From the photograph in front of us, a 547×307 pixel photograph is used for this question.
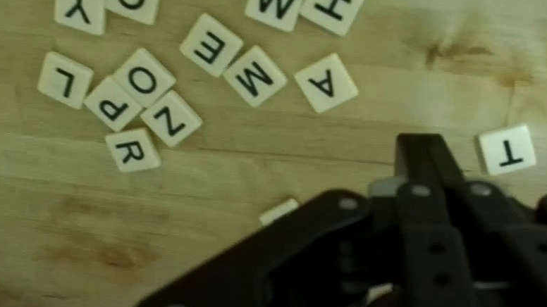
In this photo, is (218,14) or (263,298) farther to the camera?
(218,14)

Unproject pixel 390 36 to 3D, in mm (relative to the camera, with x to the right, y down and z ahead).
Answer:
(43, -43, 187)

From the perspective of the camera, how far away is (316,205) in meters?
0.12

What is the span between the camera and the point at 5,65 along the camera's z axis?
225mm

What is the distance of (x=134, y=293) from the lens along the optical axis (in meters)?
0.28

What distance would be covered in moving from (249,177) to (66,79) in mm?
85

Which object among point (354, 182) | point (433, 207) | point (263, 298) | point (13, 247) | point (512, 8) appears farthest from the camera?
point (13, 247)

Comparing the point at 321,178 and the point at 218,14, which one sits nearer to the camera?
the point at 218,14

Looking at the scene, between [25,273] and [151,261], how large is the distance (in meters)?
0.07

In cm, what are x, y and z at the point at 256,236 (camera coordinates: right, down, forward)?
(-0.3, 1.7, 11.0)

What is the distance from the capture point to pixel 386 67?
193 millimetres

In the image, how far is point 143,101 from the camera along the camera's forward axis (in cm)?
21.6

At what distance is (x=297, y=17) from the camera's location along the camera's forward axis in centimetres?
19.0

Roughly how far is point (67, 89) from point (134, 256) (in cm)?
9.0

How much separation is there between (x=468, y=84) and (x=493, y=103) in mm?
13

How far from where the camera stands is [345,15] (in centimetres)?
18.2

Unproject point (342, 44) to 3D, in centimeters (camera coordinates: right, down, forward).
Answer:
(2.6, -4.1, 19.2)

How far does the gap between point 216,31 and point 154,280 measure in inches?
5.41

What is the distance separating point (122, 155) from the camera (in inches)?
9.10

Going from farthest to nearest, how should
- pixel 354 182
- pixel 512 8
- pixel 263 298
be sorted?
pixel 354 182 → pixel 512 8 → pixel 263 298

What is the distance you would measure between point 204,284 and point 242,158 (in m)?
0.13

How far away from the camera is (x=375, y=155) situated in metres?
0.21

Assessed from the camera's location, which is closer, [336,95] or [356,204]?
[356,204]
